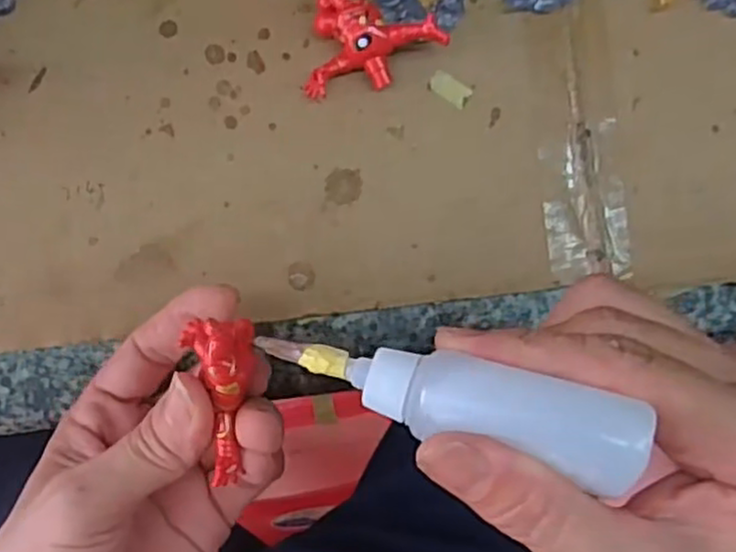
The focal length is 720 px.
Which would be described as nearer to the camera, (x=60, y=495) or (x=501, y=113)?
(x=60, y=495)

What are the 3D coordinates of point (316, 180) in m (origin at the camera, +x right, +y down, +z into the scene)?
(-0.020, -0.035, 0.269)

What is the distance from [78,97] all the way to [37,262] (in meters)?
0.064

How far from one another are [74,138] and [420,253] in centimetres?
13.6

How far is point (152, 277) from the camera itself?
260mm

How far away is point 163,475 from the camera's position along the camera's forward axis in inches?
7.86

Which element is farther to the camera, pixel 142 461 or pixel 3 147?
pixel 3 147

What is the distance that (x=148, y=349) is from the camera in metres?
0.229

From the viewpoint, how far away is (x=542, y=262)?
0.912 ft

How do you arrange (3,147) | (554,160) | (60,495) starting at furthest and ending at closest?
(554,160), (3,147), (60,495)

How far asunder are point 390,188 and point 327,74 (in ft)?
0.155

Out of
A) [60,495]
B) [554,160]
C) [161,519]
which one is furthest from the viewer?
[554,160]

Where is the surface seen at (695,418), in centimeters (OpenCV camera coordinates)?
(7.0, 3.2, 17.4)

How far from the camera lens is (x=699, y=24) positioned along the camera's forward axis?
0.959 ft

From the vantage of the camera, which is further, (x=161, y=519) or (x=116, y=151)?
(x=116, y=151)

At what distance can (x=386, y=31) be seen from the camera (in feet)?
0.853

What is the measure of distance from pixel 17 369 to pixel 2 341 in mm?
12

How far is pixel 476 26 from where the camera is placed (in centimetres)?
27.9

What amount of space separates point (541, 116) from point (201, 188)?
12.7 centimetres

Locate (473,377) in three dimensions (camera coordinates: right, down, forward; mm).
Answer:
(24, 24, 176)

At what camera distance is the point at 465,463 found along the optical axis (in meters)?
0.167

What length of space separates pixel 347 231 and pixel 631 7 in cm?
13.0

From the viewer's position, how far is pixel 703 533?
179 millimetres
